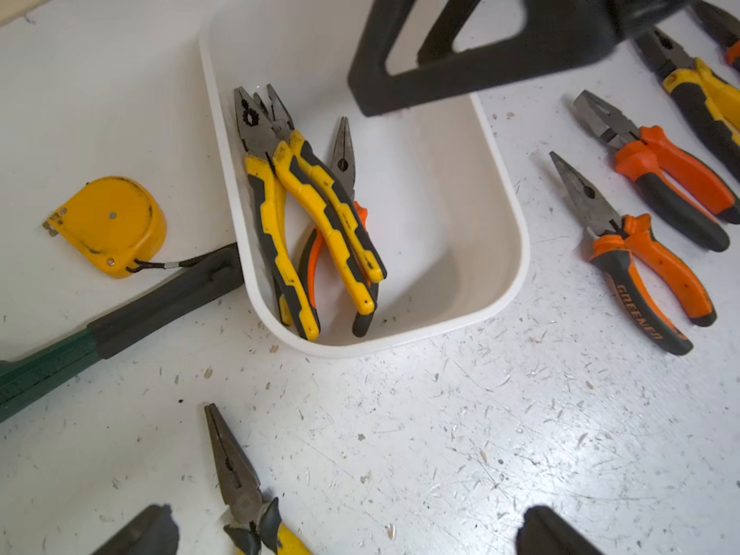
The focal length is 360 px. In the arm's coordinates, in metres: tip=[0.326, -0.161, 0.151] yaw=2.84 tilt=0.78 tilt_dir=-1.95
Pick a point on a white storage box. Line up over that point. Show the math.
White storage box: at (445, 226)
Where the gripper would land: (335, 473)
Gap right in the image: about 0.084 m
Gap up in the image: about 0.165 m
Image right, in the arm's axes = (cos(yaw), sin(yaw)) = (cos(2.84), sin(2.84)) = (-0.955, 0.297)
Image up, in the arm's axes = (-sin(yaw), cos(yaw)) = (-0.297, -0.955)
Move = gap right * image right + gap up * image up = 0.084 * (-0.955, 0.297) + 0.165 * (-0.297, -0.955) = (-0.129, -0.133) m
New position = tip + move = (0.326, -0.161) + (-0.129, -0.133) = (0.197, -0.294) m
Distance to move = sqrt((-0.129)^2 + (-0.133)^2) = 0.185 m
Lined up to begin with (within 0.02 m)? 0.185 >= 0.02, so no
